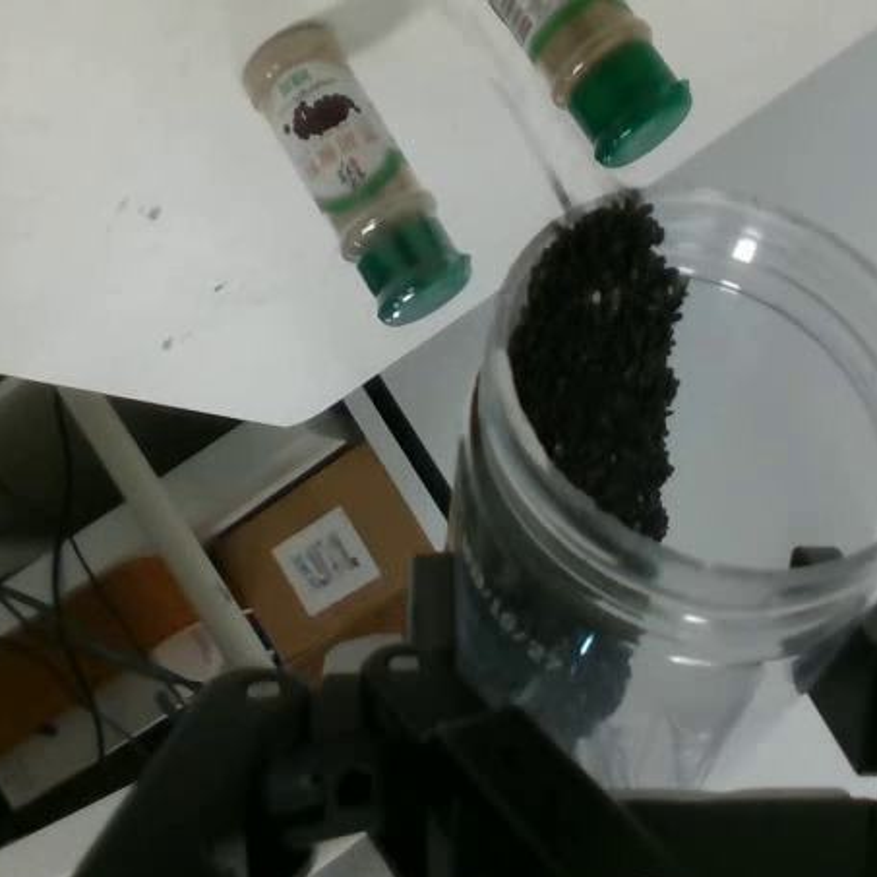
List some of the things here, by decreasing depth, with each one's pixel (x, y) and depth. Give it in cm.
- brown cardboard box: [328, 562], 136.4 cm
- spice bottle: [386, 223], 39.2 cm
- spice bottle: [599, 60], 37.5 cm

